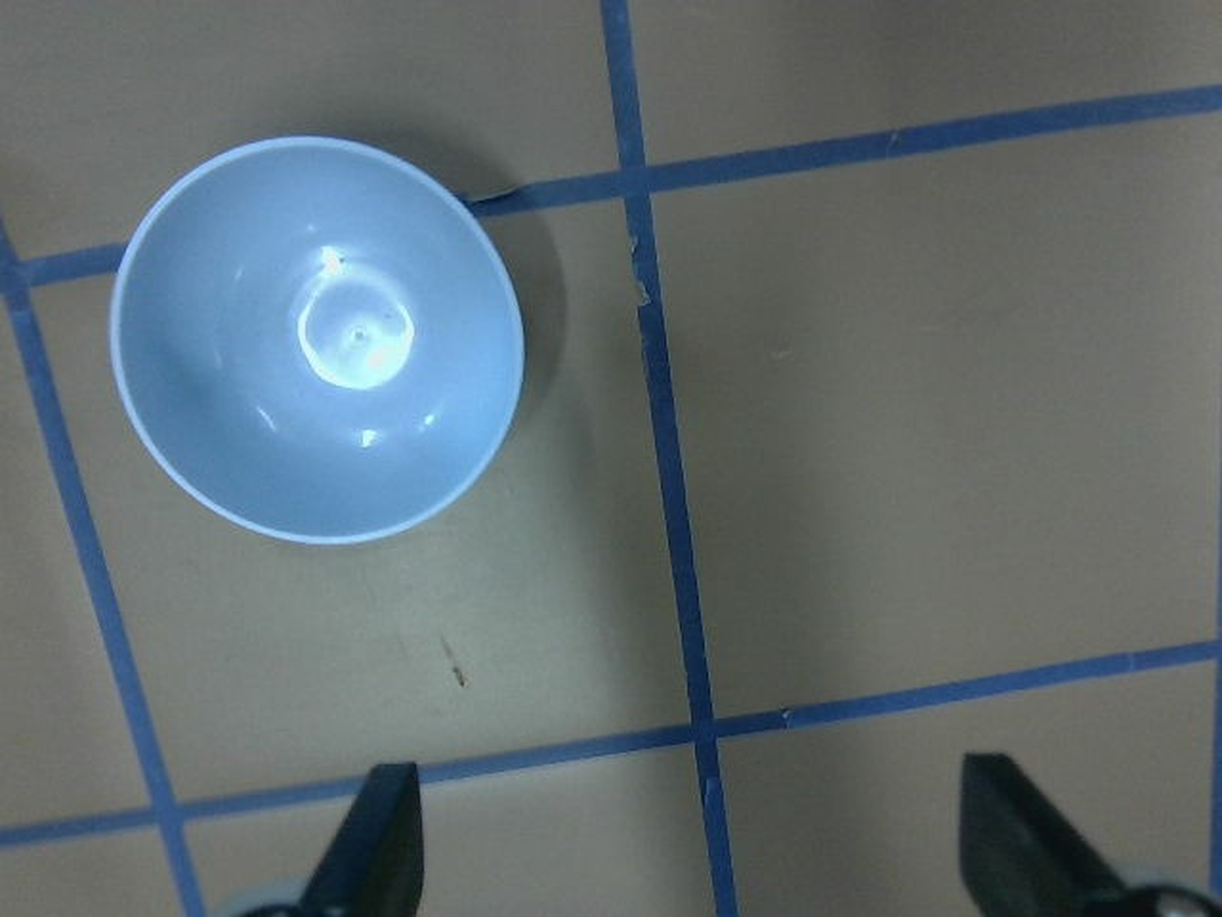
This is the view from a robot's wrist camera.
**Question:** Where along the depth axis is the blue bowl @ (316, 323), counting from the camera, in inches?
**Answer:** Somewhere near 13.6 in.

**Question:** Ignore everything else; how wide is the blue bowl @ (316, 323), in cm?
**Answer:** That'd be about 13.6 cm.

